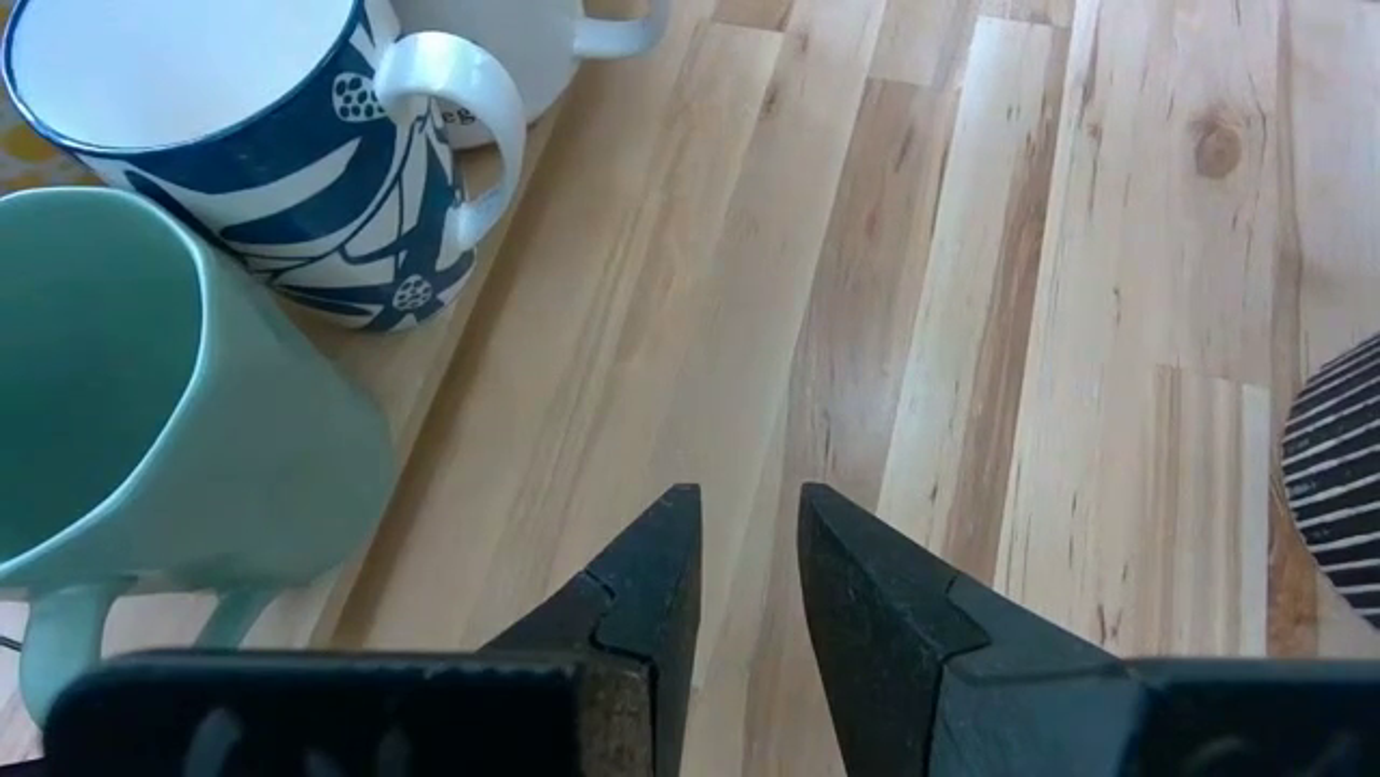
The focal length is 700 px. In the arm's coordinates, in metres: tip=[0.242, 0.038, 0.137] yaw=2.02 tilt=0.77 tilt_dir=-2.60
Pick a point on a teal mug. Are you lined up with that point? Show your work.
Teal mug: pixel (149, 389)
Where the gripper would land if lowered vertically: (763, 619)
Offset right in the picture ≈ -0.176 m
Offset up in the picture ≈ 0.056 m
Picture right, in the arm's axes = (cos(yaw), sin(yaw)) = (cos(2.02), sin(2.02)) = (-0.434, 0.901)
Picture up, in the arm's axes = (-sin(yaw), cos(yaw)) = (-0.901, -0.434)
Move = offset right * picture right + offset up * picture up = -0.176 * (-0.434, 0.901) + 0.056 * (-0.901, -0.434) = (0.026, -0.183) m
New position = tip + move = (0.242, 0.038) + (0.026, -0.183) = (0.268, -0.145) m
Length of the move = sqrt(0.026^2 + (-0.183)^2) = 0.185 m
Lined up (within 0.02 m)? 0.185 >= 0.02, so no
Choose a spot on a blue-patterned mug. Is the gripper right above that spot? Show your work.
Blue-patterned mug: pixel (238, 150)
Where the gripper would land if lowered vertically: (763, 619)
Offset right in the picture ≈ -0.110 m
Offset up in the picture ≈ 0.083 m
Picture right, in the arm's axes = (cos(yaw), sin(yaw)) = (cos(2.02), sin(2.02)) = (-0.434, 0.901)
Picture up, in the arm's axes = (-sin(yaw), cos(yaw)) = (-0.901, -0.434)
Move = offset right * picture right + offset up * picture up = -0.110 * (-0.434, 0.901) + 0.083 * (-0.901, -0.434) = (-0.027, -0.135) m
New position = tip + move = (0.242, 0.038) + (-0.027, -0.135) = (0.215, -0.097) m
Length of the move = sqrt((-0.027)^2 + (-0.135)^2) = 0.138 m
Lined up (within 0.02 m)? 0.138 >= 0.02, so no
